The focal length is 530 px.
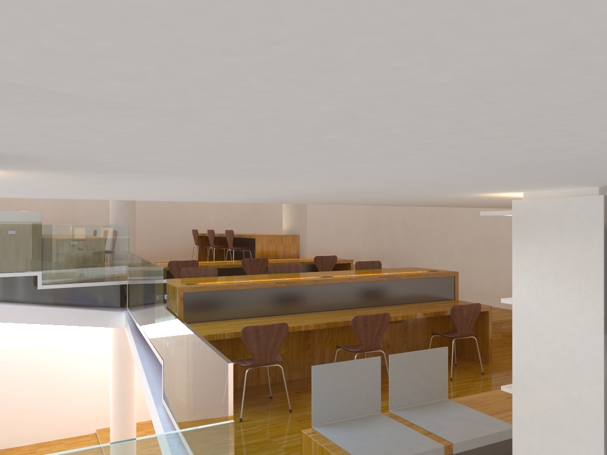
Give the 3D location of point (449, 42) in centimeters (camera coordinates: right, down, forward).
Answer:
(10, -13, 36)

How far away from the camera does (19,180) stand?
142 centimetres

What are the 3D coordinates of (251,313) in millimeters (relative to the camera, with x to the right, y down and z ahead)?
(-469, 775, 4755)

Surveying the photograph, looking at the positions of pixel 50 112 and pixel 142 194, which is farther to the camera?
pixel 142 194

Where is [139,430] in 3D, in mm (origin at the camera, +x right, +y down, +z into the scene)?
(-3264, 4043, 10469)

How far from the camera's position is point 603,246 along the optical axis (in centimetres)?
163

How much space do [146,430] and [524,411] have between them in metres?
10.0

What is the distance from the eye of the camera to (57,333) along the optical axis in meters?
10.3

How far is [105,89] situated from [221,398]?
240cm

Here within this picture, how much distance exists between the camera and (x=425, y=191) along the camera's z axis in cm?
184

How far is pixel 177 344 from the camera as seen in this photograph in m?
3.78

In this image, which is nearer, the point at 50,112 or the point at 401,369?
the point at 50,112

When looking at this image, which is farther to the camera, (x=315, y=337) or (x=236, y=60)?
(x=315, y=337)

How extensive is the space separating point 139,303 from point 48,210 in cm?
523

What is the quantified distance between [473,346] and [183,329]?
11.0 feet

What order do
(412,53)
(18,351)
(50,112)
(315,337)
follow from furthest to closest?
(18,351) > (315,337) > (50,112) > (412,53)

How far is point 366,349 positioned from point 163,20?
14.1 ft

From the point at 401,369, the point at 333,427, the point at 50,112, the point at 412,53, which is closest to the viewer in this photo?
the point at 412,53

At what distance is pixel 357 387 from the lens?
298 cm

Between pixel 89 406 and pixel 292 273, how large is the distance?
6975 mm

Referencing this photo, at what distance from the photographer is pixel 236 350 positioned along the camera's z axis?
15.2 ft

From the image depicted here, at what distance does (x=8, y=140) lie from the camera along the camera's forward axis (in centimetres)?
75

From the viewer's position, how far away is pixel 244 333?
12.7ft
